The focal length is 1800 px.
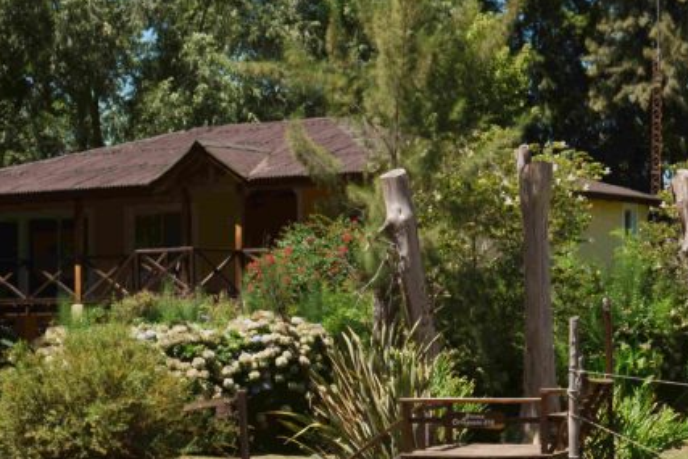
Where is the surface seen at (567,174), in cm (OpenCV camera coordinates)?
(490, -121, 3945)

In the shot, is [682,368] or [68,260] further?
[68,260]

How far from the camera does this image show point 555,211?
123 feet

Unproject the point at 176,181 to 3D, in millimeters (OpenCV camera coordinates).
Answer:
(-3482, -999, 38446)

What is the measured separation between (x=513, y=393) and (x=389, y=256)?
5.17 m

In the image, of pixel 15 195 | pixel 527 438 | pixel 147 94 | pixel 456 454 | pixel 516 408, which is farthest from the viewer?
pixel 147 94

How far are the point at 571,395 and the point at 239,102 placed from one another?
31.0 m

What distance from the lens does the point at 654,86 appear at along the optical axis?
174 ft

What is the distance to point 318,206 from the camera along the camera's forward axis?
125ft

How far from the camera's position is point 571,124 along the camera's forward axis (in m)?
58.5

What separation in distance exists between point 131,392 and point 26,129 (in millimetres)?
28832

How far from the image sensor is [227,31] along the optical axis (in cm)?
5297

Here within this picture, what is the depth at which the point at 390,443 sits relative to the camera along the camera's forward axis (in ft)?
77.5

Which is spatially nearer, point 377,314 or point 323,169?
point 377,314

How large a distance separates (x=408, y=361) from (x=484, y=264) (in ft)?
28.6

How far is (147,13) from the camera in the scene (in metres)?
51.3

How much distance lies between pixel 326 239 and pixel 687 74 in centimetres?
2305

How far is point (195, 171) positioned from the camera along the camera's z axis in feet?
126

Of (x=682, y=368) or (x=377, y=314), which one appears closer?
(x=377, y=314)

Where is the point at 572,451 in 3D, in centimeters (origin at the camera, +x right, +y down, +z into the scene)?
(287, 280, 2252)

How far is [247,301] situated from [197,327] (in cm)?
182

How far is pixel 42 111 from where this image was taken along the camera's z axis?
5274 centimetres

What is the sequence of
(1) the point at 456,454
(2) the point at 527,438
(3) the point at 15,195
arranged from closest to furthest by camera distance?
(1) the point at 456,454 → (2) the point at 527,438 → (3) the point at 15,195
